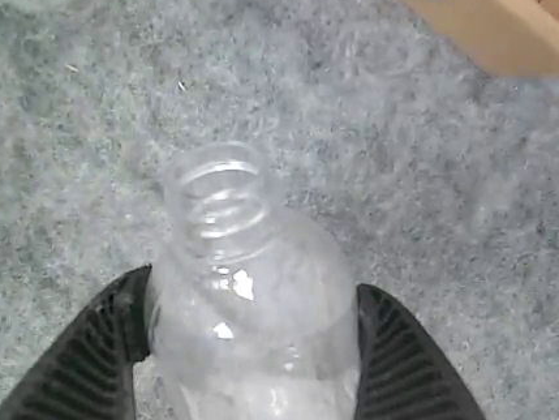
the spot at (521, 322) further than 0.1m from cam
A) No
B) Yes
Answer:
B)
